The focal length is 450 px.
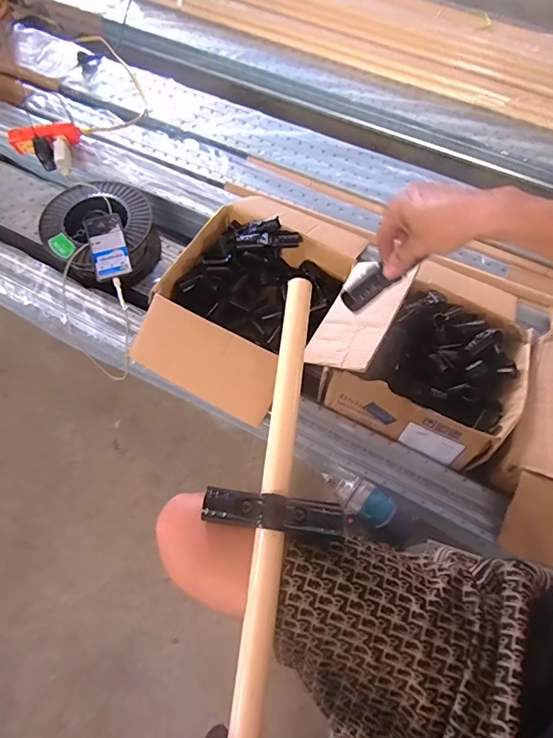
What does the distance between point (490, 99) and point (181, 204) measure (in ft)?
3.168

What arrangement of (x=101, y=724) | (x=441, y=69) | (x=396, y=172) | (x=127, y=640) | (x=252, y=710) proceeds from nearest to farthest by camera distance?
(x=252, y=710)
(x=101, y=724)
(x=127, y=640)
(x=396, y=172)
(x=441, y=69)

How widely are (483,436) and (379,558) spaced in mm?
391

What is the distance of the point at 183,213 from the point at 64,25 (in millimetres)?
1009

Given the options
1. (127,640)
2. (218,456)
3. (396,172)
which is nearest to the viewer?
(127,640)

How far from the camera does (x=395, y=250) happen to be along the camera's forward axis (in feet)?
1.595

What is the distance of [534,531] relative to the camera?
2.413ft

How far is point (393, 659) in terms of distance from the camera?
0.392 m

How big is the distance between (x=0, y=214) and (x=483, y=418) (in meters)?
1.180

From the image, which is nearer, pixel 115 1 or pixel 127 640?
pixel 127 640

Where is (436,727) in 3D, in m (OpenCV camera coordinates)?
(0.137, 0.306, 0.384)

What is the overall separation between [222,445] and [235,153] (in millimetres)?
796

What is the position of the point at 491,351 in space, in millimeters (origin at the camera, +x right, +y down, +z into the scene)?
(404, -33, 844)

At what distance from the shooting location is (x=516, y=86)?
1298mm

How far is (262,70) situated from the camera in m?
1.376

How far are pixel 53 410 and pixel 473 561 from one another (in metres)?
0.813

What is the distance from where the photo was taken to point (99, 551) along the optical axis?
2.771ft

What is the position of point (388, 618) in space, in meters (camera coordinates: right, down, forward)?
(0.099, 0.220, 0.396)

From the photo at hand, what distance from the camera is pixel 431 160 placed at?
1432mm

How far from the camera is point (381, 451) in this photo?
2.706ft

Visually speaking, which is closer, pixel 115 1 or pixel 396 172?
pixel 396 172

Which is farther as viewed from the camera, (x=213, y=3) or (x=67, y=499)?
(x=213, y=3)

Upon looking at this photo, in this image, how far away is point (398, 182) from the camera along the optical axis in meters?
1.181
